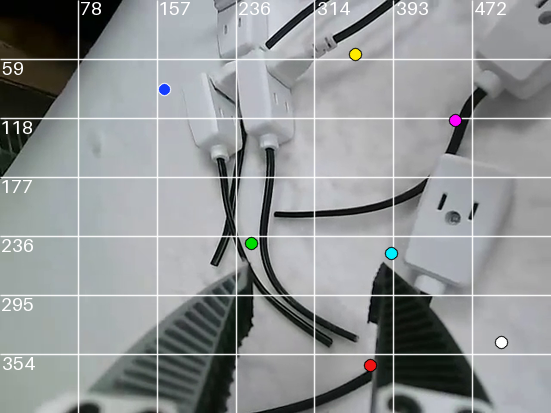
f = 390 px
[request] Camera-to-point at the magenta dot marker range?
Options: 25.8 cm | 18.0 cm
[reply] 18.0 cm
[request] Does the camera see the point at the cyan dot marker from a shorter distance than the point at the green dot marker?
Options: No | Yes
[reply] Yes
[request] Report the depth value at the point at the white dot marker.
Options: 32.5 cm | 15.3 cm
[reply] 15.3 cm
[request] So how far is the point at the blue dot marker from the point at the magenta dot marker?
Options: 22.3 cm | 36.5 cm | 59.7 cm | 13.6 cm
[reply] 22.3 cm
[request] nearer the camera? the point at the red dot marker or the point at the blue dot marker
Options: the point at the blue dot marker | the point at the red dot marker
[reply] the point at the red dot marker
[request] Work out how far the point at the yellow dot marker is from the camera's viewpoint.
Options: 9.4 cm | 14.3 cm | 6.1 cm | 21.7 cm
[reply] 21.7 cm
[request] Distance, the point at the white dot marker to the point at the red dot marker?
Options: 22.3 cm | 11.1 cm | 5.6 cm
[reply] 5.6 cm
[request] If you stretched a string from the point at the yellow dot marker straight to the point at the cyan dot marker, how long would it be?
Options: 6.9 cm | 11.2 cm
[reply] 11.2 cm
